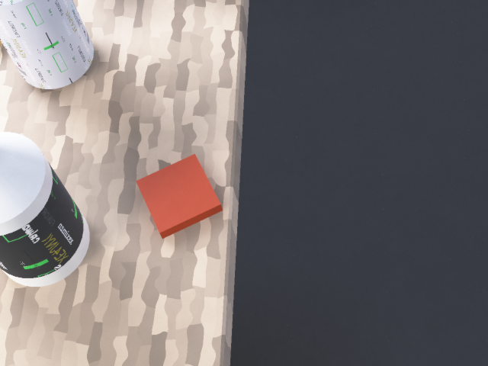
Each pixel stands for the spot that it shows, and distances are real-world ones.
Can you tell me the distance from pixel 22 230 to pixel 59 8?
17.5cm

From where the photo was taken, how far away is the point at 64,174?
0.635 meters

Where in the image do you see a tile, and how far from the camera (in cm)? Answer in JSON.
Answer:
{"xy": [179, 196], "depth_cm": 60.2}

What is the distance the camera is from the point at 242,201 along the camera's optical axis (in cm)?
152.0

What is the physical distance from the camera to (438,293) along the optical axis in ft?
4.559

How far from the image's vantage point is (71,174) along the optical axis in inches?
24.96

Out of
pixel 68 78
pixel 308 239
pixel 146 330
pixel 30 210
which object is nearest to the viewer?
pixel 30 210

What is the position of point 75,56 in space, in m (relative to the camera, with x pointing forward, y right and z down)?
(0.651, -0.127, -0.096)

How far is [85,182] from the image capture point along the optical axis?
2.063 feet

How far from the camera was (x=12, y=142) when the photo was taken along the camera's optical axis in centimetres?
52.1

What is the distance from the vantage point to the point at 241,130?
66.1cm

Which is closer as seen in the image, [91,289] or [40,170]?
[40,170]

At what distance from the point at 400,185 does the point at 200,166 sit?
0.932 meters

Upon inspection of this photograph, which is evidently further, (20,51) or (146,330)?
(20,51)

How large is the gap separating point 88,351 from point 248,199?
3.167 feet

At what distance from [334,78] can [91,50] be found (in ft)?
3.264

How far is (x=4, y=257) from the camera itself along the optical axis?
55.1 centimetres

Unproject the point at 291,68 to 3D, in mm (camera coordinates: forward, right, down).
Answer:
(1646, 91, -219)
